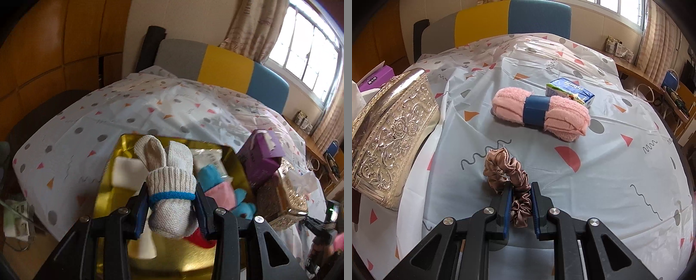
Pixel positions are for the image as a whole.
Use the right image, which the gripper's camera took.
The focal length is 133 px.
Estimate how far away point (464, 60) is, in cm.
46.7
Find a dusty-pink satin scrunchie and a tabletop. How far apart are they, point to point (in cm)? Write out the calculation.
Dusty-pink satin scrunchie: pixel (506, 172), depth ≈ 10.3 cm
Tabletop: pixel (610, 172), depth ≈ 13.4 cm
Gap across the image ≈ 12.0 cm
Depth gap = 13.4 − 10.3 = 3.1 cm
Distance = √(gap across the image² + depth gap²) = √(12.0² + 3.1²) = 12.4 cm
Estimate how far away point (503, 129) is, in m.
0.173
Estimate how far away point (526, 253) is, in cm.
8.7
